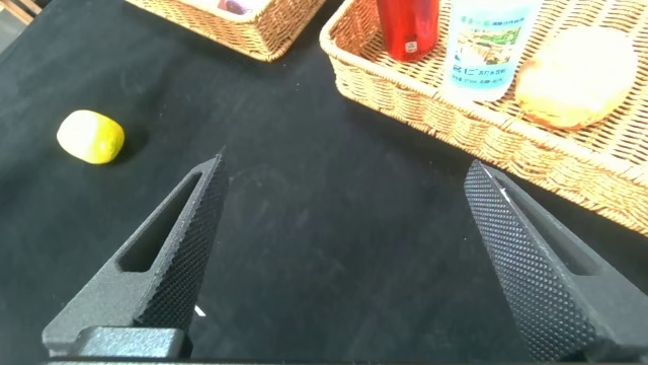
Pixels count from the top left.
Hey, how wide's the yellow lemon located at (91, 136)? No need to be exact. About 7 centimeters
